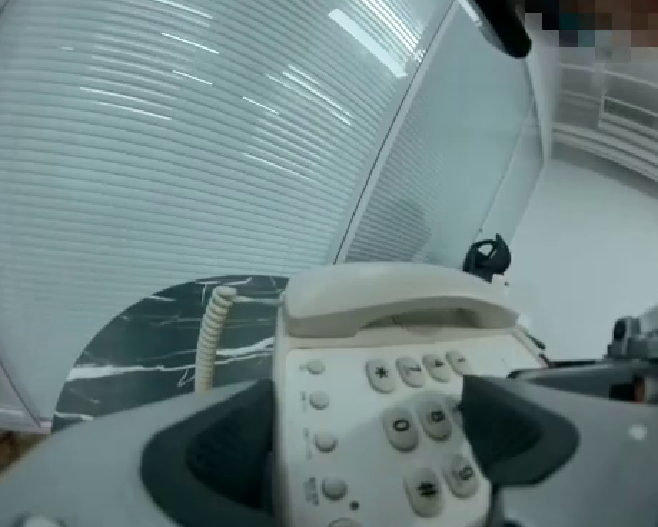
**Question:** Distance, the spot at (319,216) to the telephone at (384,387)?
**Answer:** The distance is about 578 millimeters.

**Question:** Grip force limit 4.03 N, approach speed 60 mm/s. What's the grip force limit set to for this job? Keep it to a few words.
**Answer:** 4.03 N

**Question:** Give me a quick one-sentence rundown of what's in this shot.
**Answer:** A robot gripper's two grey jaws with black pads are around a white corded phone, with a dark marbled round-edged surface and a wall of horizontal blinds behind it.

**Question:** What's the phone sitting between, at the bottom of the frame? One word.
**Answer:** Jaws

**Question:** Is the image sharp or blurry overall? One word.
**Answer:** Blurry

